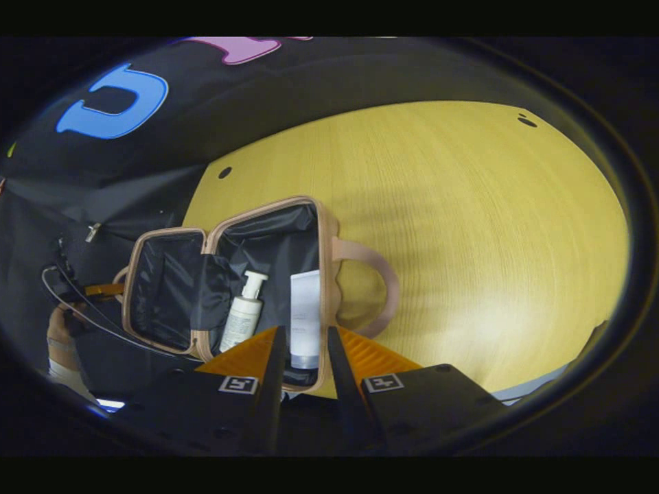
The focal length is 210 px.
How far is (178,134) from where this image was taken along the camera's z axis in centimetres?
38.5

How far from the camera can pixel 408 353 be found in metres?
0.214

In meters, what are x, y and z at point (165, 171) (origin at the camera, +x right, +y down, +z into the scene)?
(-0.550, -0.327, 0.497)

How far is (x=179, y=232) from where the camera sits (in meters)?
0.382

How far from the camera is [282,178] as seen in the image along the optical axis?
0.420 m

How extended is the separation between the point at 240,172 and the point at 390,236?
0.452m

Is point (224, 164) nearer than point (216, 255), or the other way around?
point (216, 255)

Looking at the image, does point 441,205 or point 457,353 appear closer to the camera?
point 457,353

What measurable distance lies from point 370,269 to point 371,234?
0.190ft

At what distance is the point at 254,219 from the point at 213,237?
0.329 feet

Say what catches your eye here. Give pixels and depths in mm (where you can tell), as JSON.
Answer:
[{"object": "white tube", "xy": [305, 302]}, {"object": "cable", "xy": [104, 329]}, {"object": "white pump bottle", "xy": [243, 315], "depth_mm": 303}, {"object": "pink suitcase", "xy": [267, 256], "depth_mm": 342}, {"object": "yellow table", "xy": [477, 239]}]

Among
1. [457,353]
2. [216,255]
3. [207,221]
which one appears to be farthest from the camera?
[207,221]

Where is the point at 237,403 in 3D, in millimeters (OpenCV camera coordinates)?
(-29, 62, 45)

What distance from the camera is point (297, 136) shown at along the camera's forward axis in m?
0.466

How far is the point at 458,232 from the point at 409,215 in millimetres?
79

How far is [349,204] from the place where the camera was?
328 mm

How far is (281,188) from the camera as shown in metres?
0.408

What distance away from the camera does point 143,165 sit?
389 millimetres
